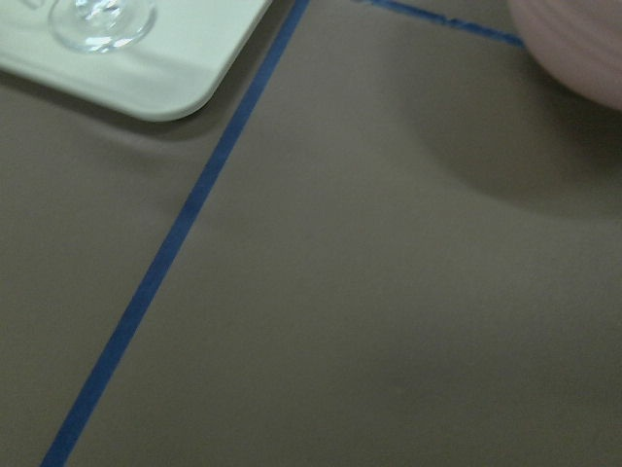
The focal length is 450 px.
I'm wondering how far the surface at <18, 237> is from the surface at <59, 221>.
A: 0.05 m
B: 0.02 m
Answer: B
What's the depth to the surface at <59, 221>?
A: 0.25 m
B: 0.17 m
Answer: A
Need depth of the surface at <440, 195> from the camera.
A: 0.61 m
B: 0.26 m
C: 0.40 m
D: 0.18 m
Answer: B
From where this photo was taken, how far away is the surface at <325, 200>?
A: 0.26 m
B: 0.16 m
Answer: A
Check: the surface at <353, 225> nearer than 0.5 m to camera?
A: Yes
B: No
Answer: A
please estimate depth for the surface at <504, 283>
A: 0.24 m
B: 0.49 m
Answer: A
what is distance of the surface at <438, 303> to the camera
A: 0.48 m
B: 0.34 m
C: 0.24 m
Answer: C
